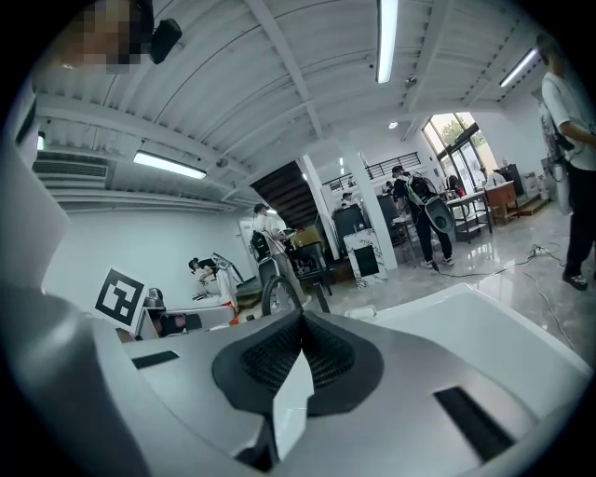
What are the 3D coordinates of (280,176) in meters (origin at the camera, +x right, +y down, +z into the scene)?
(-0.713, -2.283, 5.114)

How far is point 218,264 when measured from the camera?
3714 millimetres

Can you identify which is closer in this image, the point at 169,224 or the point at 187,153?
the point at 187,153

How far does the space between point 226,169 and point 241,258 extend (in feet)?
12.78

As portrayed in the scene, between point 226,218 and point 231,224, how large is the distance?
1.222ft

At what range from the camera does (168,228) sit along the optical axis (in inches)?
141.97

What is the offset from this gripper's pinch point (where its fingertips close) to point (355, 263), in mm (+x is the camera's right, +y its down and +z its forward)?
(1232, 538, 2838)

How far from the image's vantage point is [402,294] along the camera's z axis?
2037 mm

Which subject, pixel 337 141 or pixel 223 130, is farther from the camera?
pixel 337 141

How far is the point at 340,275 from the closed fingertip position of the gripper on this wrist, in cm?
412.2

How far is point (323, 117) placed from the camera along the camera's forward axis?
3.23 meters

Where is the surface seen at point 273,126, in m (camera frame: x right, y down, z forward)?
(-0.677, -2.856, 3.079)

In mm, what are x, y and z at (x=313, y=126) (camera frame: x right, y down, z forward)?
(404, -3197, 3472)

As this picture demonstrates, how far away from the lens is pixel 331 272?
3.98m

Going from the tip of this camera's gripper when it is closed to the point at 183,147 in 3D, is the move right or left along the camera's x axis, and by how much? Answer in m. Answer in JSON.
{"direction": "left", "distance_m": 2.506}

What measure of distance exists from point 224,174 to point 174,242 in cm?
280.8

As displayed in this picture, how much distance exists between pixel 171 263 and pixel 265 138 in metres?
4.69

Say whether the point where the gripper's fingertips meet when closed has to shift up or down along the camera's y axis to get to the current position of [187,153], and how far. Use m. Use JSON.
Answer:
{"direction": "up", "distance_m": 2.139}

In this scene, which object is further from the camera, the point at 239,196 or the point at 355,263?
the point at 239,196

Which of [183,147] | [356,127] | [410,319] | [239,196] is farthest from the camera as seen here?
[239,196]

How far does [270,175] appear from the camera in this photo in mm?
4942

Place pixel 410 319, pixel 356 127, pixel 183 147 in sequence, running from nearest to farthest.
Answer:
1. pixel 410 319
2. pixel 183 147
3. pixel 356 127

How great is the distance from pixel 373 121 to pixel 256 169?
155.84 inches

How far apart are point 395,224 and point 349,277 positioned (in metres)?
2.01

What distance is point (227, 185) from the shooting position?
4586 millimetres

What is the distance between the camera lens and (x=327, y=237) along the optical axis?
421.0 cm

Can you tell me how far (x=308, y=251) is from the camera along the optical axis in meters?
3.41
